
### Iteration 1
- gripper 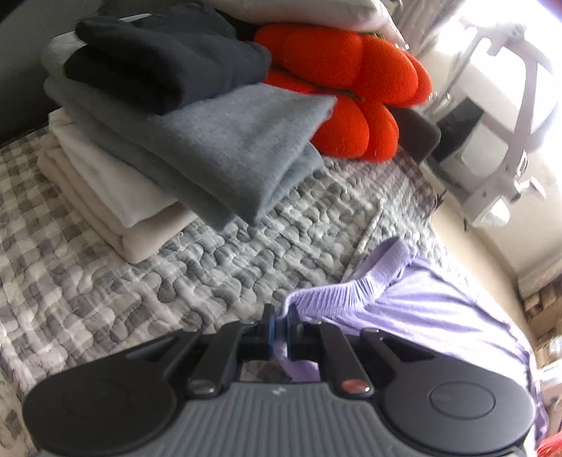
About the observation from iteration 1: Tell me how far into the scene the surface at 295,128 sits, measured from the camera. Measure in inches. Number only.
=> 6.4
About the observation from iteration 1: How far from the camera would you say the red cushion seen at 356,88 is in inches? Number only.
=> 14.6

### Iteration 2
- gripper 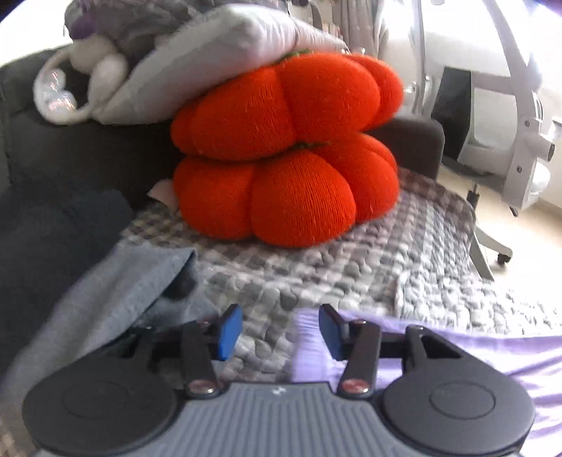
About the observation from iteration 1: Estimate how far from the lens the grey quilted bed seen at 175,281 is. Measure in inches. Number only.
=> 7.8
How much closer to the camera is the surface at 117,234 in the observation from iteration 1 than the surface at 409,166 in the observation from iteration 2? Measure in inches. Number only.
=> 11.6

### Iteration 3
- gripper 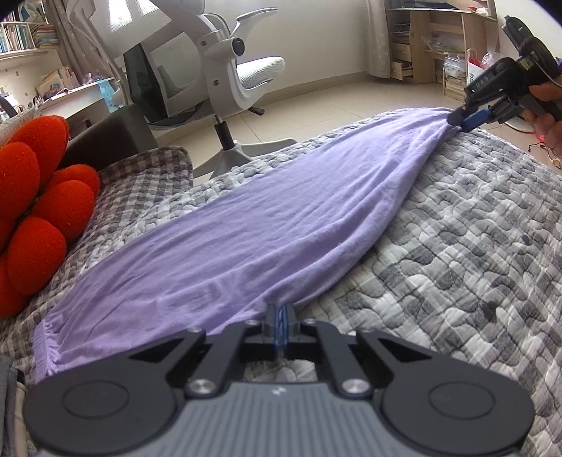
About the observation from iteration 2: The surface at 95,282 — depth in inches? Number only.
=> 4.6
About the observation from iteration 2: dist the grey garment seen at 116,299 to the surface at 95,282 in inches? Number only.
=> 1.5

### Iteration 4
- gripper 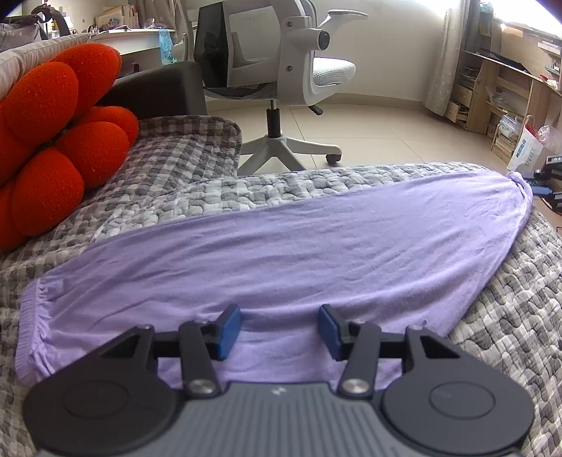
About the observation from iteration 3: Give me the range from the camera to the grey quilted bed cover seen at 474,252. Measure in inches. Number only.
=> 6.4
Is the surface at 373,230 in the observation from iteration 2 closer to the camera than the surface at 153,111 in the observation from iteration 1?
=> No
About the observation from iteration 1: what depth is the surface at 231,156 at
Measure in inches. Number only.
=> 5.4
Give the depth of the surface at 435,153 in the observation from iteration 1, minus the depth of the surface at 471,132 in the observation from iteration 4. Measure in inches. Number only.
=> -35.8
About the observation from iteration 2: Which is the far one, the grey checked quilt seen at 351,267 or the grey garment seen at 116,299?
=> grey checked quilt
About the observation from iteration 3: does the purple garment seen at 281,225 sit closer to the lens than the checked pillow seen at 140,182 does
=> Yes
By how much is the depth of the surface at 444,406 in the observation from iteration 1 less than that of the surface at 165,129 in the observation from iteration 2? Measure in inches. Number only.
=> 14.2
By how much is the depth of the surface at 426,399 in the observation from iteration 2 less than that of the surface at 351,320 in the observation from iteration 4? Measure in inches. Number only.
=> 4.4
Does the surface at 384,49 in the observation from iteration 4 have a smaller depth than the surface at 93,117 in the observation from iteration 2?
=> No
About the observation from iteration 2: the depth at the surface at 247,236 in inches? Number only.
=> 12.8
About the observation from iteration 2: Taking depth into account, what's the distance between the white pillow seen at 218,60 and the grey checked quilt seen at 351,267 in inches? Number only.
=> 10.8
